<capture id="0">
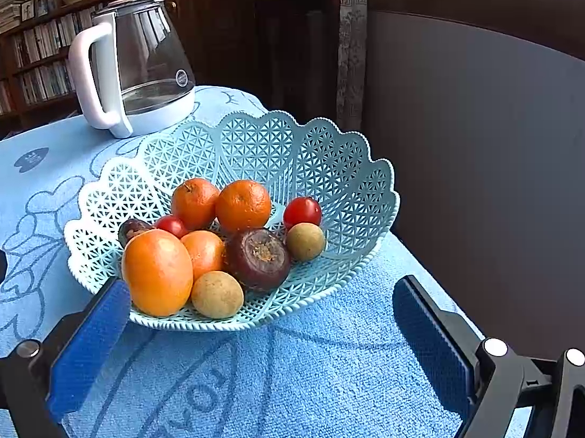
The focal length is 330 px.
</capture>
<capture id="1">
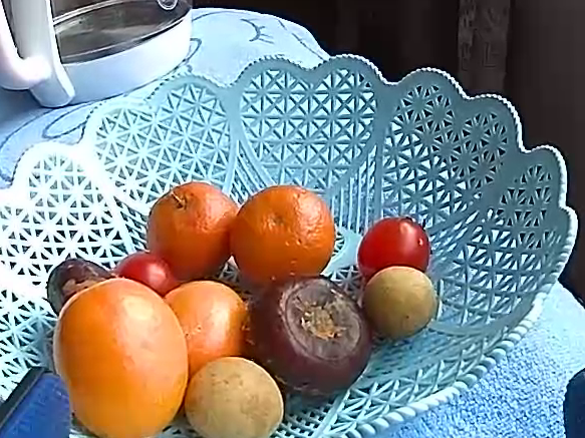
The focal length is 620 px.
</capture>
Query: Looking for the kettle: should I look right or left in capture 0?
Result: left
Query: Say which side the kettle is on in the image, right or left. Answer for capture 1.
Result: left
